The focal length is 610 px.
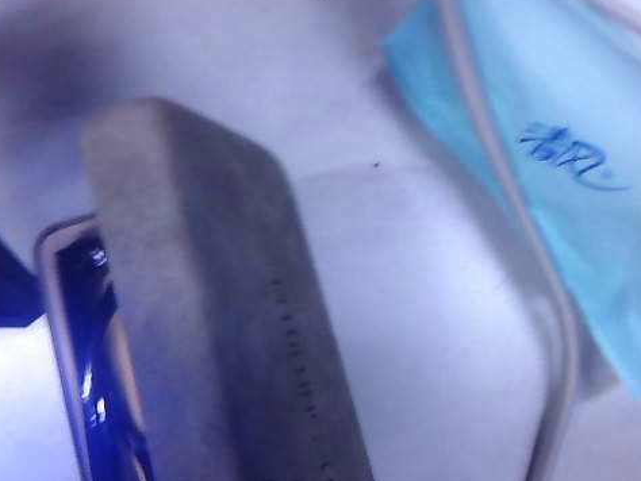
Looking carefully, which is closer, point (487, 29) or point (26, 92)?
point (487, 29)

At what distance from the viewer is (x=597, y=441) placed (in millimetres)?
172

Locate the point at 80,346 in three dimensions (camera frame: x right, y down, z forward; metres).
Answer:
(-0.064, 0.028, 0.166)

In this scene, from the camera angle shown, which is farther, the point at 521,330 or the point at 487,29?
the point at 521,330

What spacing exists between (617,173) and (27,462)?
18.6cm

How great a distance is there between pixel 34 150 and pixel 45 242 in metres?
0.043

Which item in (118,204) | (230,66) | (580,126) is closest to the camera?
(118,204)

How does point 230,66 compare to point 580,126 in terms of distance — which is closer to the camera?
point 580,126

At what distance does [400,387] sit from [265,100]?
10.0cm

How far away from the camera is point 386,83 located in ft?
0.641

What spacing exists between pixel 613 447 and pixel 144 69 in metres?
0.185

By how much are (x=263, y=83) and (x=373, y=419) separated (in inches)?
4.38

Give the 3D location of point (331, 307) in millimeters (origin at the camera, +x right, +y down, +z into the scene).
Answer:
(4, 20, 187)

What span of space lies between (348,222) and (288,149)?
3.1cm

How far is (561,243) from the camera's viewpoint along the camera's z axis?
156 millimetres

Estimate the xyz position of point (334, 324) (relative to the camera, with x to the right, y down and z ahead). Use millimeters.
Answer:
(4, 26, 186)

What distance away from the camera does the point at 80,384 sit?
0.164m

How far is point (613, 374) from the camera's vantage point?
17.3 centimetres

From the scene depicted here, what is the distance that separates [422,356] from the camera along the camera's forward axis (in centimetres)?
18.1

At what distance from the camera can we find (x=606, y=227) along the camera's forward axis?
0.146 metres

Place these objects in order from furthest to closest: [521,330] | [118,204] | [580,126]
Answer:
[521,330], [580,126], [118,204]

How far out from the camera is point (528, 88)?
0.148 m

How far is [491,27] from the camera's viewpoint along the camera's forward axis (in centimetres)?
15.0
